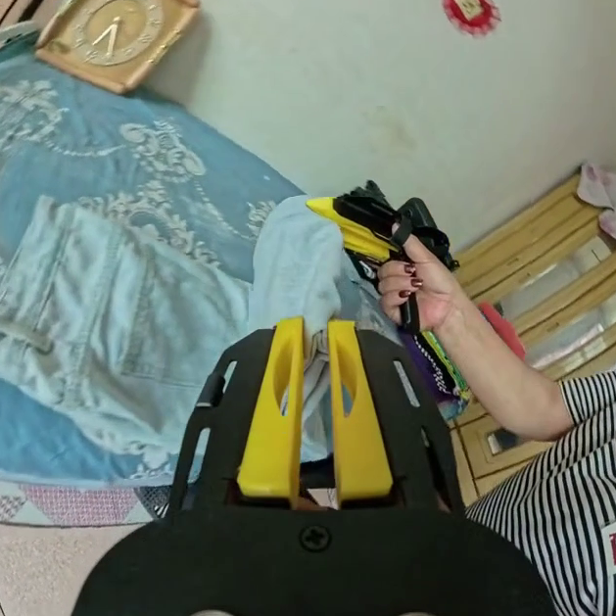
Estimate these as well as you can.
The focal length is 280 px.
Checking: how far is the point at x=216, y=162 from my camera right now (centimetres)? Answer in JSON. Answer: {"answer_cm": 71.6}
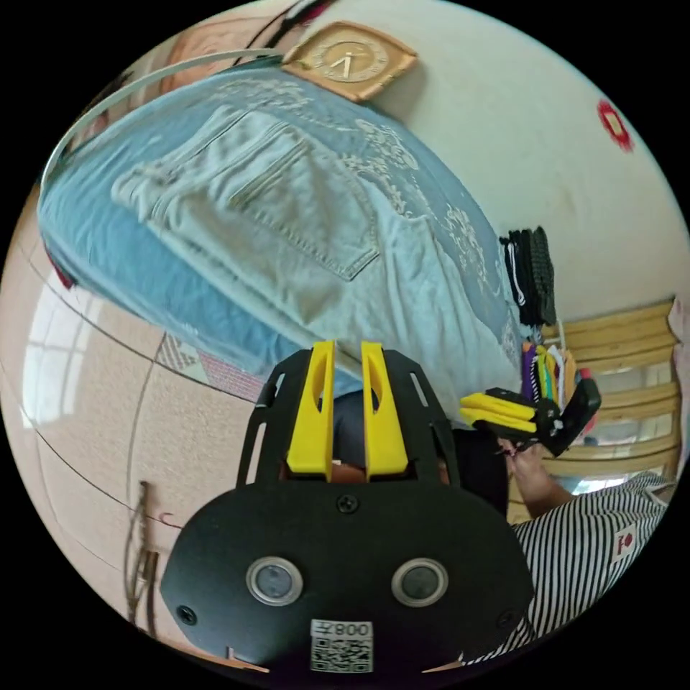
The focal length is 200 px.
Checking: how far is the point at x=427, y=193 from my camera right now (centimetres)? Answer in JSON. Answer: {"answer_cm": 44.2}
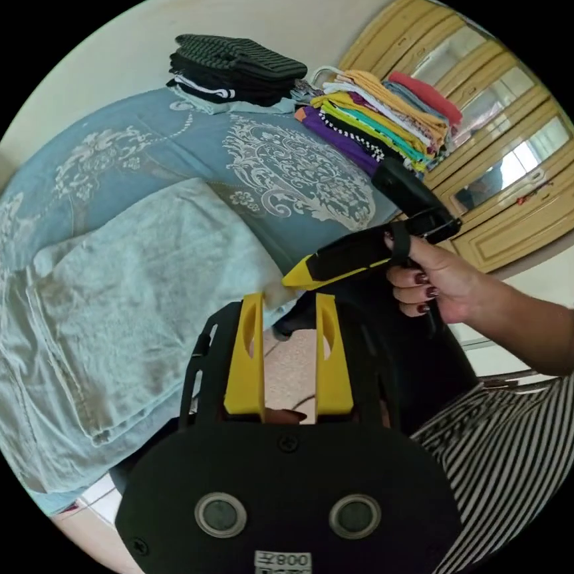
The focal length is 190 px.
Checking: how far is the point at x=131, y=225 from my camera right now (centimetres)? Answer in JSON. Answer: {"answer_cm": 19.6}
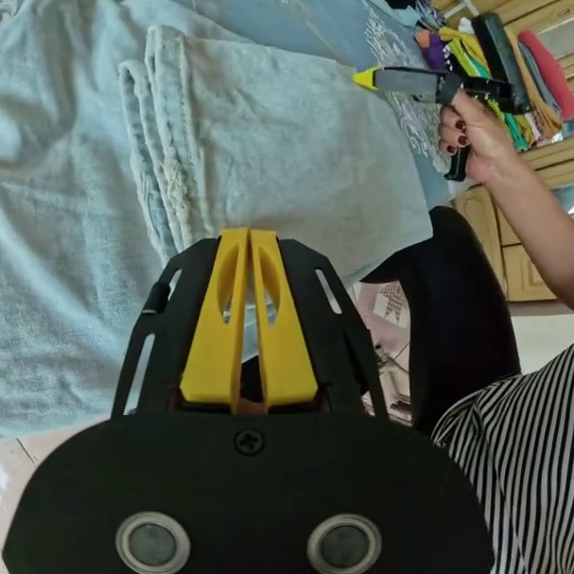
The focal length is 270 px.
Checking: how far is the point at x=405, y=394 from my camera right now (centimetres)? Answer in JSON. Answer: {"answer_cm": 128.1}
